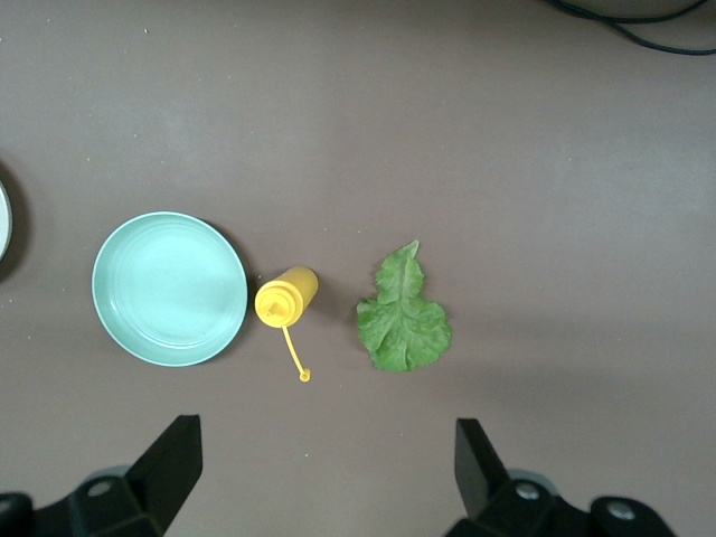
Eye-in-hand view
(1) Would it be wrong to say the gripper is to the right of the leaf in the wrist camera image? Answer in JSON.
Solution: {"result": "yes"}
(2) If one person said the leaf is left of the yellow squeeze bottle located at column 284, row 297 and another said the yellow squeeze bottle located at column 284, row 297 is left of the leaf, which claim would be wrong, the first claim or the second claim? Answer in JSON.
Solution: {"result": "the first claim"}
